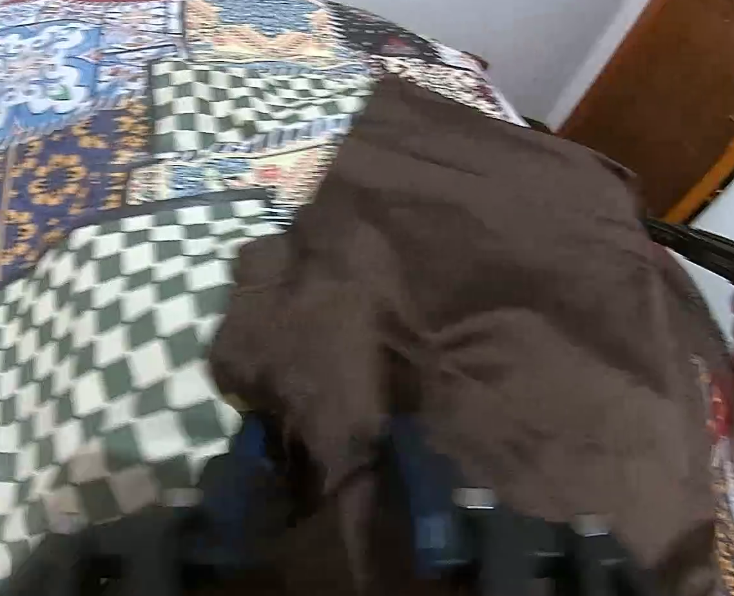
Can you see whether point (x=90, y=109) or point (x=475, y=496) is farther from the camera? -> Point (x=90, y=109)
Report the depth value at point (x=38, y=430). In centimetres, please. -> 11.3cm
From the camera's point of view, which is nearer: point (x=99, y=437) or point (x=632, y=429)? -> Point (x=99, y=437)
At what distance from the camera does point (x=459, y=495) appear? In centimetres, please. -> 7.8cm
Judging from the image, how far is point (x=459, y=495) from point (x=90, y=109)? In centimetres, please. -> 30.9cm
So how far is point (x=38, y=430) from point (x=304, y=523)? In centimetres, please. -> 11.9cm
